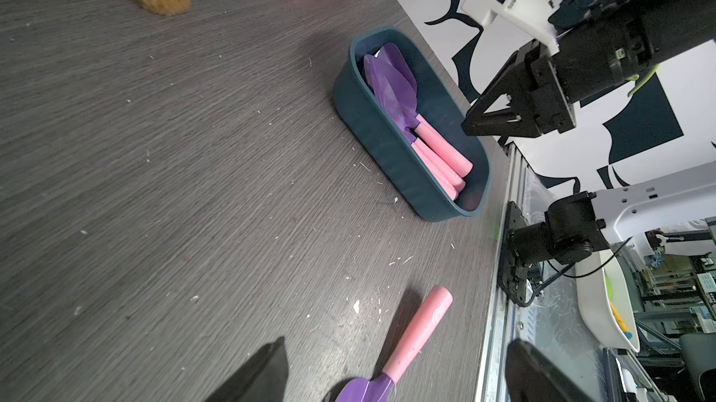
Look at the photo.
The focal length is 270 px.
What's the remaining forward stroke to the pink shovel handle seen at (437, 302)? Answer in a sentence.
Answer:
Along the gripper's pointing direction, the pink shovel handle seen at (437, 302) lies ahead of the fingertips by 0.150m.
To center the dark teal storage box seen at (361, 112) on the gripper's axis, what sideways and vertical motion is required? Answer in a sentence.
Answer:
Lining up the fingers on the dark teal storage box seen at (361, 112) means moving them 0.033m left and 0.038m up.
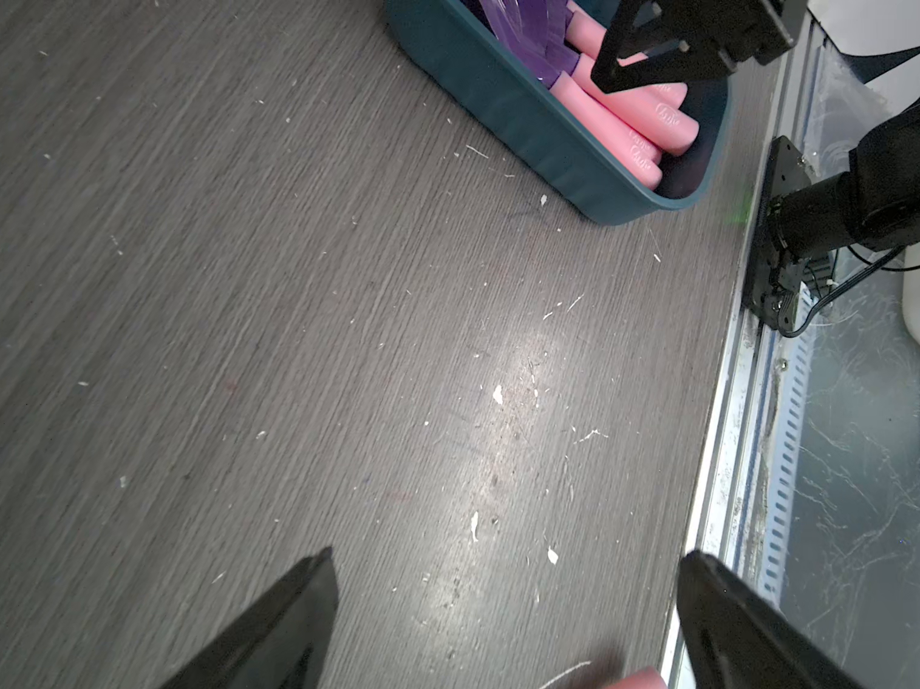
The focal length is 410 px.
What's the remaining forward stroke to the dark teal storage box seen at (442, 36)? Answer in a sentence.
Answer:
Along the gripper's pointing direction, the dark teal storage box seen at (442, 36) lies ahead of the fingertips by 0.215m.
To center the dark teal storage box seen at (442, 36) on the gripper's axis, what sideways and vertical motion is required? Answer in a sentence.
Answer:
Lining up the fingers on the dark teal storage box seen at (442, 36) means moving them 0.032m left and 0.132m up.
